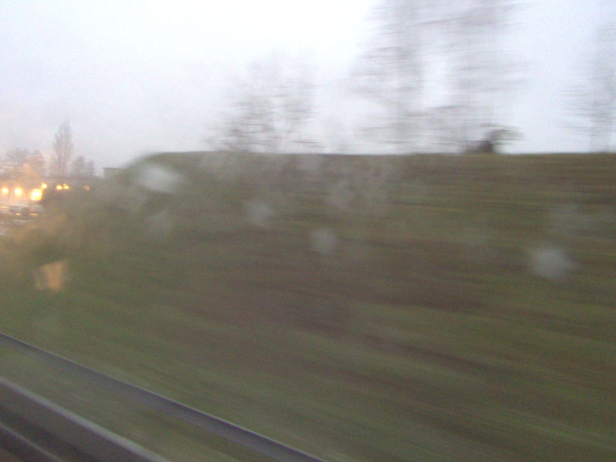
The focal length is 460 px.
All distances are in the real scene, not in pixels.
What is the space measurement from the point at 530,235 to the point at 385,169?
2943mm

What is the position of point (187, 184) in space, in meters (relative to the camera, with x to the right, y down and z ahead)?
(-2.68, -1.00, 9.95)

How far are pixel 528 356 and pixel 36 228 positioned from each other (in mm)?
10794

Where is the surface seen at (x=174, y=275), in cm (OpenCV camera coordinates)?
(-212, 69, 706)

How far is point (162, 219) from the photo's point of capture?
8.75m

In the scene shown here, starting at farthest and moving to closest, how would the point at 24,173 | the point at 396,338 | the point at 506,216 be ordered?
the point at 24,173 → the point at 506,216 → the point at 396,338

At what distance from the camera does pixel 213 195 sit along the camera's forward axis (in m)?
9.07

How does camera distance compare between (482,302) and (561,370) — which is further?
(482,302)

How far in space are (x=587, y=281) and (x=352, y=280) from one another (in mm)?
2642

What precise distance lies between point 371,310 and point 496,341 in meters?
1.39

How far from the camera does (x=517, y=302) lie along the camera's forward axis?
17.3ft

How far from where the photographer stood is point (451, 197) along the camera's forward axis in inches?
288

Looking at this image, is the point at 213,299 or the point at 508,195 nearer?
the point at 213,299

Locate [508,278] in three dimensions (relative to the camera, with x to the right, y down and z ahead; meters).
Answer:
(2.36, 0.55, 5.65)

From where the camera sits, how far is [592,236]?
19.7 feet

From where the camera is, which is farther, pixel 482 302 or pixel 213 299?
pixel 213 299

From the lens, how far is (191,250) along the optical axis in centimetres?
760

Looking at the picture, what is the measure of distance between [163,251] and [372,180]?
12.7 ft

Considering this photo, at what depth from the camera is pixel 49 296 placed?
287 inches

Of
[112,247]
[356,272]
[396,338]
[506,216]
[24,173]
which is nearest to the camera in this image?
[396,338]

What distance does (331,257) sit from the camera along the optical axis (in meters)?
6.59

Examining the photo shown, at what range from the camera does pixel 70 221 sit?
10.1m

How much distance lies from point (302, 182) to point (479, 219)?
3212mm
